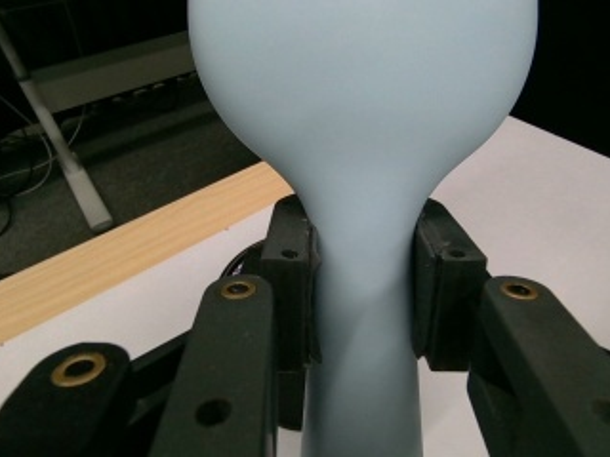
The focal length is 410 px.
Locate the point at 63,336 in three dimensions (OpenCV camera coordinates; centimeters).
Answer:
(-18.8, 8.4, 33.2)

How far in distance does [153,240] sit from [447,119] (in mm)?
404

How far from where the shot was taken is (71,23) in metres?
1.470

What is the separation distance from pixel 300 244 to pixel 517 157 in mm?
469

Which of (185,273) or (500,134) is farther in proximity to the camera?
(500,134)

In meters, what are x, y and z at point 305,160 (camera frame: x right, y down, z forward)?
(0.000, -0.013, 0.081)

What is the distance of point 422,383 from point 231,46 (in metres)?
0.269

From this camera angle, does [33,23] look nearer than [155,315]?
No

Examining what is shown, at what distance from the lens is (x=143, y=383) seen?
68 millimetres

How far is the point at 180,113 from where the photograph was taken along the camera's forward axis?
1893mm

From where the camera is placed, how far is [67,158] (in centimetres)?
149.1

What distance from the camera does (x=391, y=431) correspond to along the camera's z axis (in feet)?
0.267

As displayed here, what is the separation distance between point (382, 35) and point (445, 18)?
15 millimetres

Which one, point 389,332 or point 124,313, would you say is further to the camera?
point 124,313

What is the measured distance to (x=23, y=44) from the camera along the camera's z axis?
1455 mm

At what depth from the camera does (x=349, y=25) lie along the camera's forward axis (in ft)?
0.236

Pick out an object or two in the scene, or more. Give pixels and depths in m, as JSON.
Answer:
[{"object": "handle", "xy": [365, 286], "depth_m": 0.083}]

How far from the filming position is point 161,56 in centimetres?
153.5
